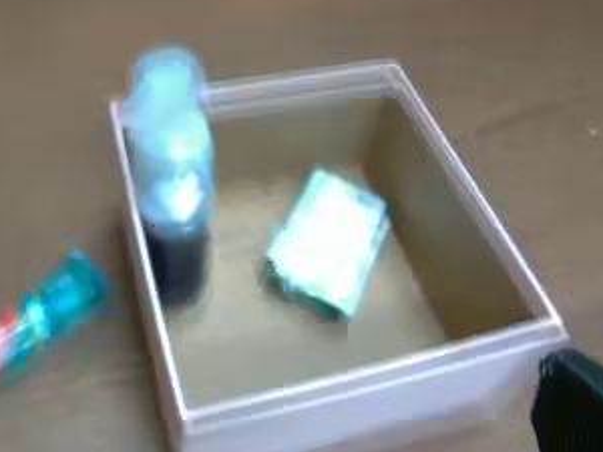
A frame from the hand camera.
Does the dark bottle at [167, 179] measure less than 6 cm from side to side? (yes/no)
Yes

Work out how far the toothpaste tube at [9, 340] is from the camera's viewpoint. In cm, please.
37.3 cm

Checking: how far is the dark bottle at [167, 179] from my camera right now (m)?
0.336 m

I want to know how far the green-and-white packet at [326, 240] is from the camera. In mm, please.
415 mm

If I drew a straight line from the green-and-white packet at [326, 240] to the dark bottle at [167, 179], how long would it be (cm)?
13.1 cm

